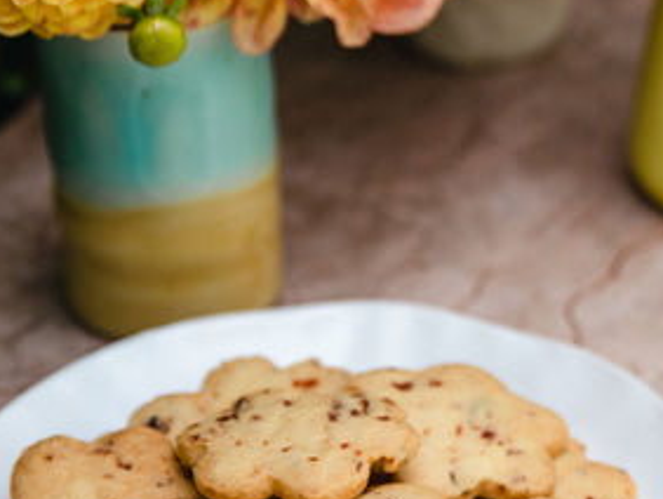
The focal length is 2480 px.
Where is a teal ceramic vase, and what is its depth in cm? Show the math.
Location: (163, 180)
Edges: (123, 34), (182, 318)
Apparent size = sqrt((182 - 123)**2 + (318 - 34)**2) = 290 px
Physical size ~ 9.1 cm
Depth = focal length * physical size / apparent size = 2480 * 9.1 / 290 = 77.8 cm
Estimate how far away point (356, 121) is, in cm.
94.0
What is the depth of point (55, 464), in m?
0.686
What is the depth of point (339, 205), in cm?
89.0
